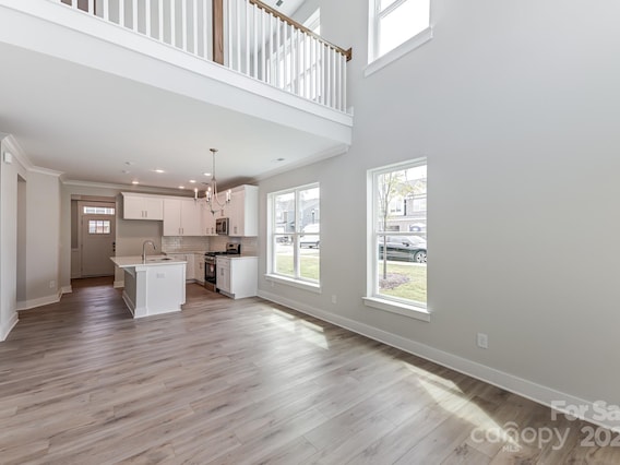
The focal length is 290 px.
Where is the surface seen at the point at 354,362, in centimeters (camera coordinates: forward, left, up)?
(296, -46, -134)

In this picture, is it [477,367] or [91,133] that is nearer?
[477,367]

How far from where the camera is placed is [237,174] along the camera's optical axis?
19.6 ft

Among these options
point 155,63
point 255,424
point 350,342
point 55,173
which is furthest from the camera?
point 55,173

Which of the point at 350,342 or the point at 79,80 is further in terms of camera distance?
the point at 350,342

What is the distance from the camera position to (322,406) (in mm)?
2208

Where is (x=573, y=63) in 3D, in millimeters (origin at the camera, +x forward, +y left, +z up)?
(2137, -1985, 1268)

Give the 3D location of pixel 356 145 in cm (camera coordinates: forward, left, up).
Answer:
(389, -63, 117)

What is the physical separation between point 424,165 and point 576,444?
8.41 ft

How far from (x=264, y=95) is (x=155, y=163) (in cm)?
296

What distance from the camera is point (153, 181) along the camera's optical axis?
693cm

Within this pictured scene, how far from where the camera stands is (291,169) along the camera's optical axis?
5.19 m

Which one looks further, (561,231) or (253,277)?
(253,277)

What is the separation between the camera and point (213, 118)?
307cm

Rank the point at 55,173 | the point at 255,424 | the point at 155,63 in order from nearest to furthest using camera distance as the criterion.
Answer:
the point at 255,424 → the point at 155,63 → the point at 55,173

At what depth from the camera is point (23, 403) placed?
2.27 meters

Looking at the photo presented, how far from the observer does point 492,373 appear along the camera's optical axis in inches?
100

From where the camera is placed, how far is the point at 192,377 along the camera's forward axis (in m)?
2.67

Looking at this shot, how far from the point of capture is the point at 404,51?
3299 millimetres

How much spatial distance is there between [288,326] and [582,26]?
417cm

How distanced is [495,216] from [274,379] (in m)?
2.46

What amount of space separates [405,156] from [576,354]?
7.53 ft

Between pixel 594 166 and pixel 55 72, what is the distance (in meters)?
4.06
